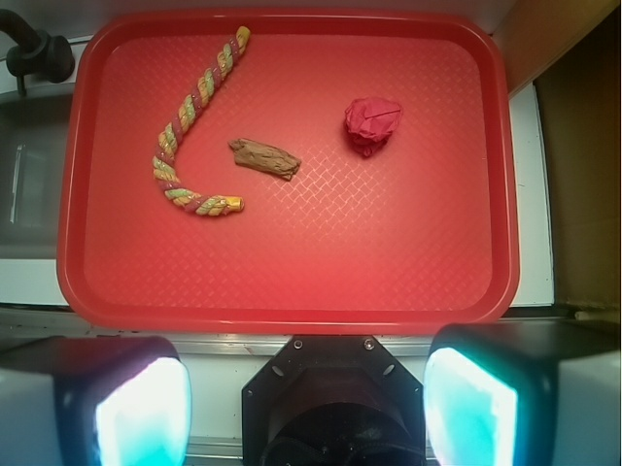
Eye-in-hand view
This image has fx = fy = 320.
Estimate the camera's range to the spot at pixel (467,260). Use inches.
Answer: 11.1 inches, roughly.
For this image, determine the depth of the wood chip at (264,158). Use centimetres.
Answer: 27.8 centimetres or so.
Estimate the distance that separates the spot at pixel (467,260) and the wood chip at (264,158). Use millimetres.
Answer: 202 millimetres or so.
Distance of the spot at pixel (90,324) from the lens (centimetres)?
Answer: The depth is 29.4 centimetres.
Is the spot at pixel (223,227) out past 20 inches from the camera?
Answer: No
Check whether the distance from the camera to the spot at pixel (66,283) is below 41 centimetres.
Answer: Yes
